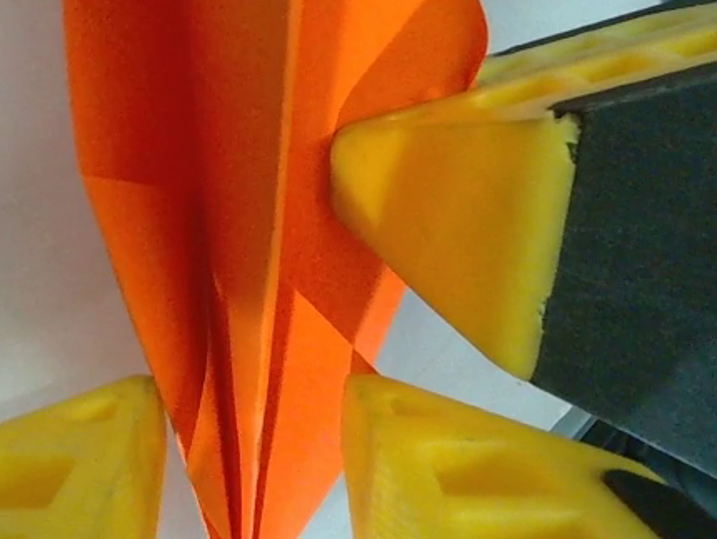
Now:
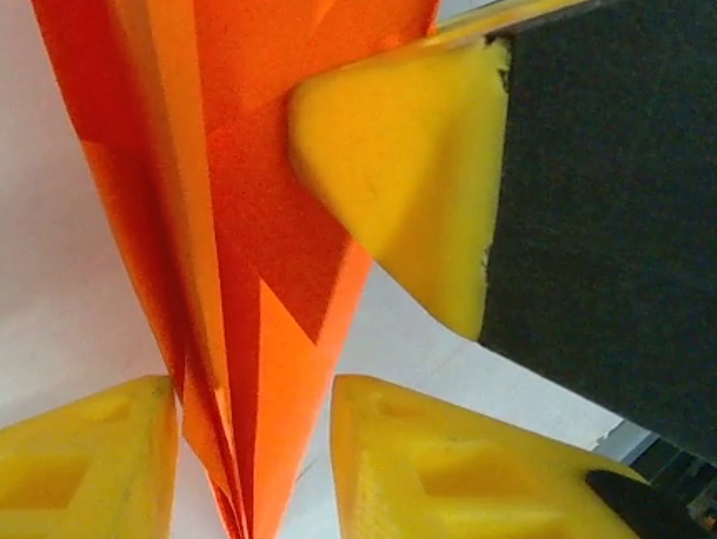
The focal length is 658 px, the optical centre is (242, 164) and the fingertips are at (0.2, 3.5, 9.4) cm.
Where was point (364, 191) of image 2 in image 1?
[417, 236]
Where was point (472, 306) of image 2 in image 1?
[527, 350]
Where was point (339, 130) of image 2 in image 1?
[391, 178]
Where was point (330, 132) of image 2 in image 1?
[382, 178]
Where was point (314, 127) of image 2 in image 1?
[363, 172]
